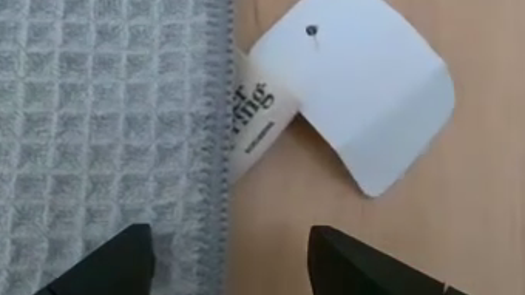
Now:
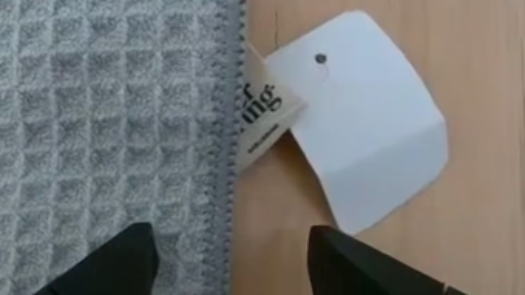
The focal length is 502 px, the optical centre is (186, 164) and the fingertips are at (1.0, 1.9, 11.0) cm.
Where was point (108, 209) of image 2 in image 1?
[104, 208]
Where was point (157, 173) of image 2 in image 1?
[152, 173]
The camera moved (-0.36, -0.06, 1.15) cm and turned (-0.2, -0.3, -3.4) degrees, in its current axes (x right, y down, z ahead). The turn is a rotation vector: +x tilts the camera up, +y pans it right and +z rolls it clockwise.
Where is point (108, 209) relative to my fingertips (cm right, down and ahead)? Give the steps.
Same point in image 1: (104, 208)
Lens distortion: small
Without the rotation = (104, 208) rotated by (0.2, 0.3, 3.4) degrees = (104, 201)
Parallax in y = 201 − 209 = -8 px, too small to triangulate
Depth ≈ 11.0 cm
Right of the camera = (x − centre x) × depth ÷ focal length = (108 − 186) × 11.0 ÷ 502 = -1.7 cm
Down from the camera = (y − centre y) × depth ÷ focal length = (209 − 164) × 11.0 ÷ 502 = 1.0 cm
From the fingertips = (right, down, depth) − fingertips = (-1.7, 1.0, 11.0) − (1.0, 1.9, 11.0) = (-2.7, -0.9, 0.0) cm
Between the fingers? maybe
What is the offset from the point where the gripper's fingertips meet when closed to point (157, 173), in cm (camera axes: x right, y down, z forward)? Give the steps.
Same point in image 1: (152, 173)
Lens distortion: small
Without the rotation = (152, 173) rotated by (0.2, 0.3, 3.4) degrees = (154, 169)
Parallax in y = 169 − 173 = -4 px, too small to triangulate
Depth ≈ 11.1 cm
Right of the camera = (x − centre x) × depth ÷ focal length = (157 − 186) × 11.1 ÷ 502 = -0.6 cm
Down from the camera = (y − centre y) × depth ÷ focal length = (173 − 164) × 11.1 ÷ 502 = 0.2 cm
From the fingertips = (right, down, depth) − fingertips = (-0.6, 0.2, 11.1) − (1.0, 1.9, 11.0) = (-1.6, -1.7, 0.1) cm
Between the fingers? maybe
